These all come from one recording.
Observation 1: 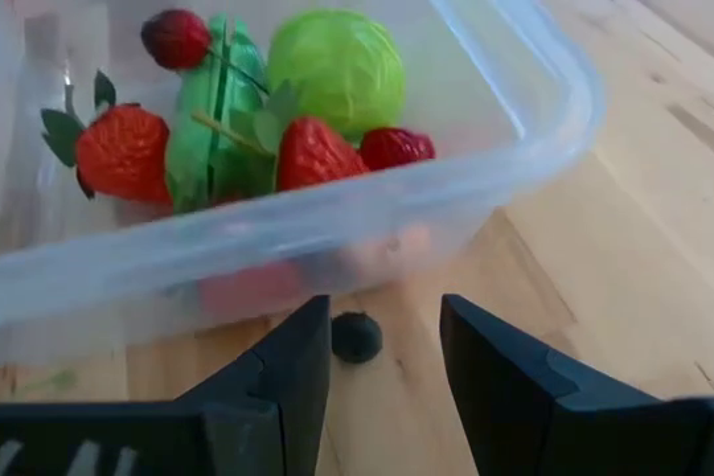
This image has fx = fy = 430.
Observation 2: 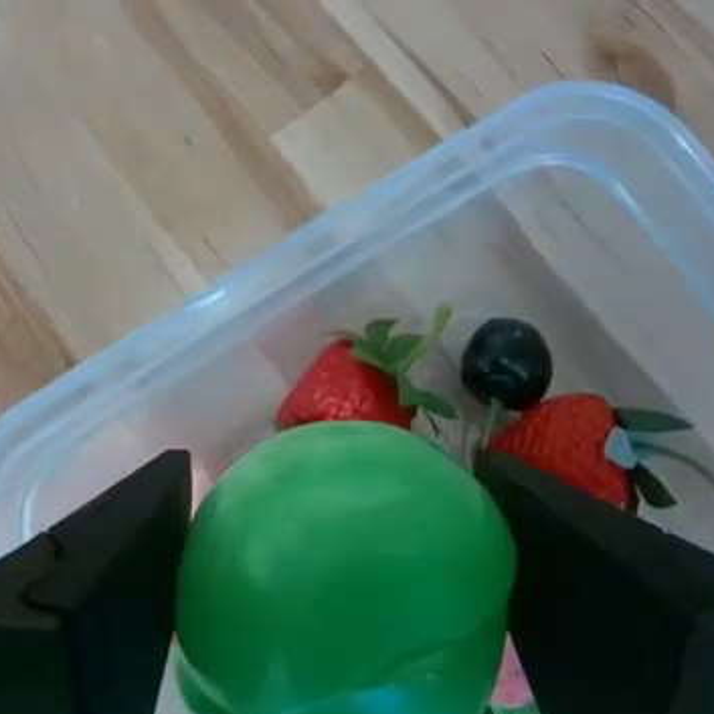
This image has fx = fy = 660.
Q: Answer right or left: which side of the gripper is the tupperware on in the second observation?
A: right
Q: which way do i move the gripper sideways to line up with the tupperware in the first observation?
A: left
